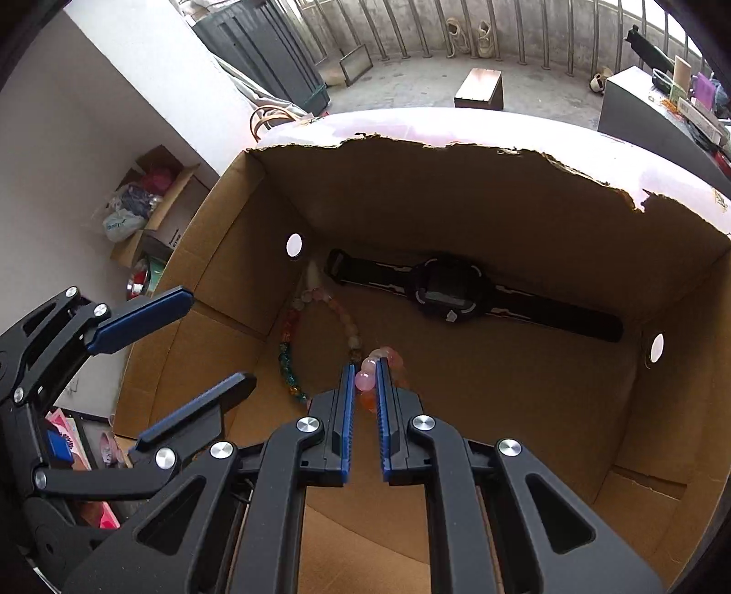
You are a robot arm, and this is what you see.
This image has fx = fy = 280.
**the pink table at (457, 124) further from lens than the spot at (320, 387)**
yes

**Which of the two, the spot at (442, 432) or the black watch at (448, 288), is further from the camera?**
The more distant is the black watch at (448, 288).

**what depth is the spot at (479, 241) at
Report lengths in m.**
Looks like 0.149 m.

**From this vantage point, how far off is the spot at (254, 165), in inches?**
Around 5.7 in.

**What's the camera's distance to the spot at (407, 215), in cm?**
15.5 cm.

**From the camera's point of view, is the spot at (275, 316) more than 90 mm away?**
yes

